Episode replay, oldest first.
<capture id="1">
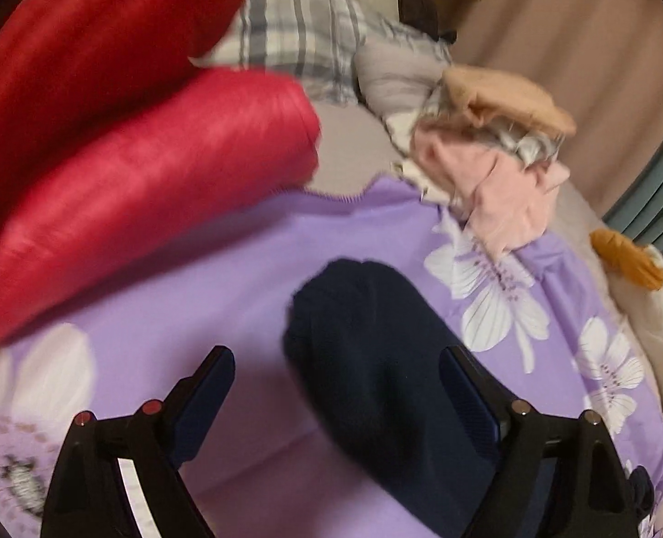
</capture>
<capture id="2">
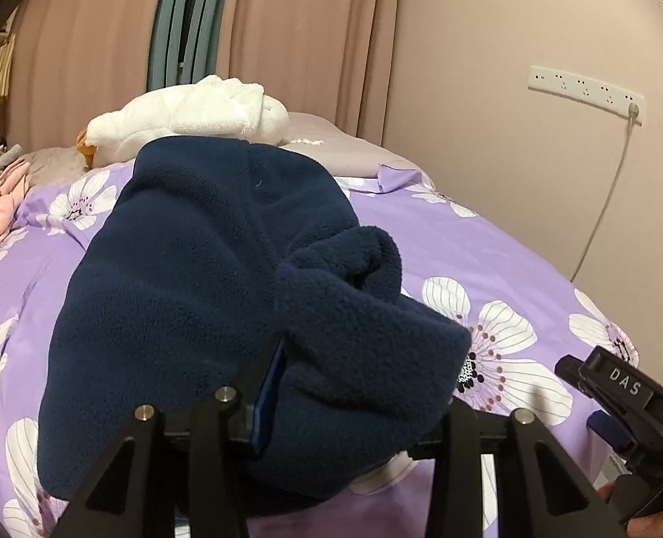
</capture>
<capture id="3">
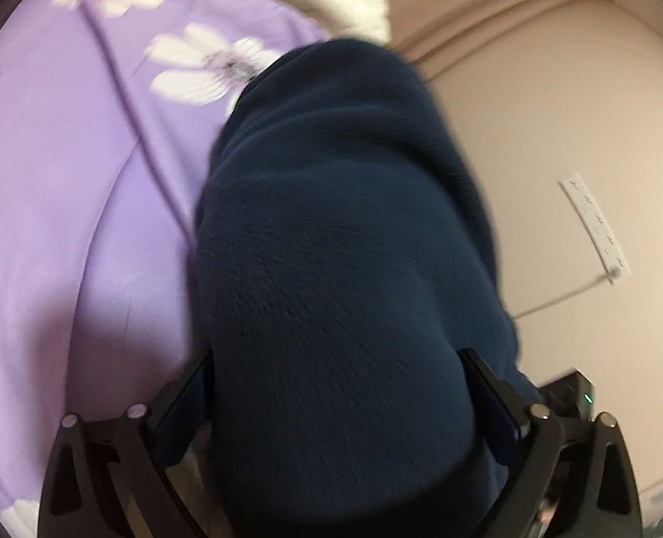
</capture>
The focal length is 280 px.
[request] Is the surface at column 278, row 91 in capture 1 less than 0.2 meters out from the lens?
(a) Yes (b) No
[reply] a
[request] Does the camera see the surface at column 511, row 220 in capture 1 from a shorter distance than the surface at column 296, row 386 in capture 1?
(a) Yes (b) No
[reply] b
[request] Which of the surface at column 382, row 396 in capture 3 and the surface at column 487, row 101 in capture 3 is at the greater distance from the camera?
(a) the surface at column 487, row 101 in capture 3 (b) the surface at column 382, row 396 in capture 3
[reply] a
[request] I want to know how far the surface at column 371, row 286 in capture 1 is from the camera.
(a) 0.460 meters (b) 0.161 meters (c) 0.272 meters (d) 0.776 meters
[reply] b
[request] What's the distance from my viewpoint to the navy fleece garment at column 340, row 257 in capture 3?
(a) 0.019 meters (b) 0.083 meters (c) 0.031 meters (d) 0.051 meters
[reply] b
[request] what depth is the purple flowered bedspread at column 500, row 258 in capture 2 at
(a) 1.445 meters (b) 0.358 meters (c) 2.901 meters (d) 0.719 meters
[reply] b
